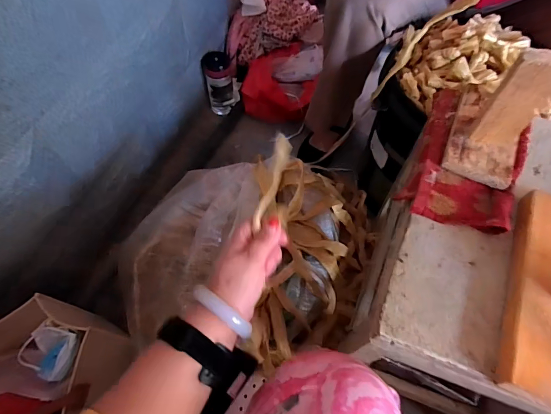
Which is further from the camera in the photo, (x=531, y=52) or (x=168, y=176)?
(x=168, y=176)

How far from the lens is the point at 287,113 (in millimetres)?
1003

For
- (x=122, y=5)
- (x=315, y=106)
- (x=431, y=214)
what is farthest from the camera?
(x=315, y=106)

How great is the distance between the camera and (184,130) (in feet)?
3.270

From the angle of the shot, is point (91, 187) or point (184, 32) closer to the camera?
point (91, 187)

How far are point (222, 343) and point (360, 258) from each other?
0.535m

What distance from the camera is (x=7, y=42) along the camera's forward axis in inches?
18.06

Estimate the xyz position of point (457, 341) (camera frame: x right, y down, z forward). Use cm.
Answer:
(17.0, 12.6, 34.3)

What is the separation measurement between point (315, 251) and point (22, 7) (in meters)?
0.569

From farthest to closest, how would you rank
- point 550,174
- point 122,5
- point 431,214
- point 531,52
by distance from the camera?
point 122,5
point 550,174
point 431,214
point 531,52

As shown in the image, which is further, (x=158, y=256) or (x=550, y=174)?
(x=158, y=256)

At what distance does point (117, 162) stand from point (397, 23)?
0.617 meters

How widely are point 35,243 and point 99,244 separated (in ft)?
0.499

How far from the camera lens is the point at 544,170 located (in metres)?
0.455

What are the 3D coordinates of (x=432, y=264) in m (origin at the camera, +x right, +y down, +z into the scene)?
(0.165, 0.060, 0.385)

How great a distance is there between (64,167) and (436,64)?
66.5 centimetres

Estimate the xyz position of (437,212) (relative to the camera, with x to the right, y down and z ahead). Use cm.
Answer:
(18.0, 0.6, 40.9)

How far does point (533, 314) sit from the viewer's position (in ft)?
1.103

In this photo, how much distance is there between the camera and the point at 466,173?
423 millimetres

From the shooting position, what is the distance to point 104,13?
1.891 feet

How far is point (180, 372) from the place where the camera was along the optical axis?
12.31 inches

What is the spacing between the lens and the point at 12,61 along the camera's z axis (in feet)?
1.553

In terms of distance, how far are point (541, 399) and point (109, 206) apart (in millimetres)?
778
